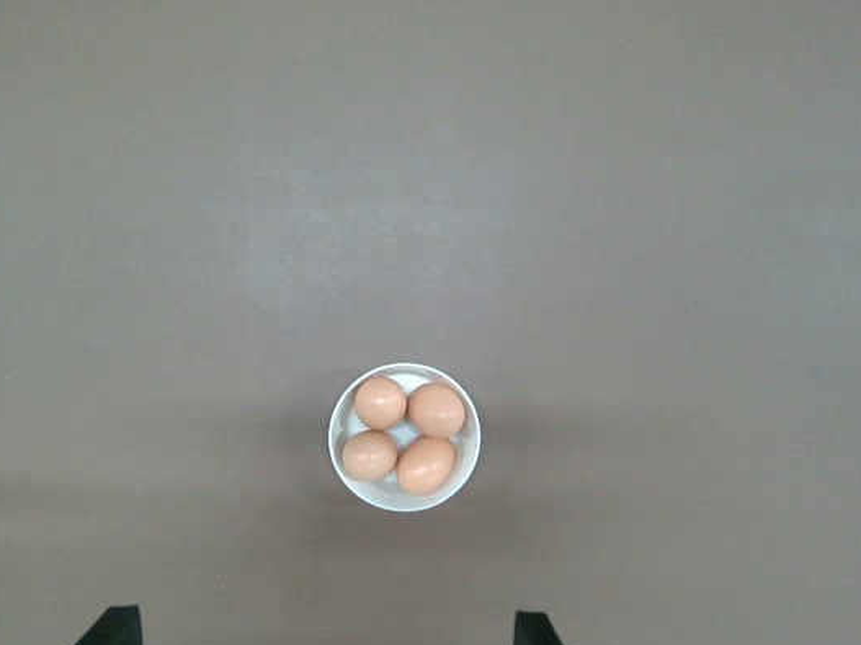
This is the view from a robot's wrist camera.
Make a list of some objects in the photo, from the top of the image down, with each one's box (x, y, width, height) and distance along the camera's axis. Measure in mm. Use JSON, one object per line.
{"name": "white bowl", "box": [328, 363, 152, 150], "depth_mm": 510}
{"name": "brown egg", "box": [355, 377, 52, 52], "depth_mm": 486}
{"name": "brown egg", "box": [408, 382, 58, 56], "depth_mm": 491}
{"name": "brown egg", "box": [341, 431, 56, 51], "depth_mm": 495}
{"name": "brown egg", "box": [397, 436, 59, 59], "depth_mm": 496}

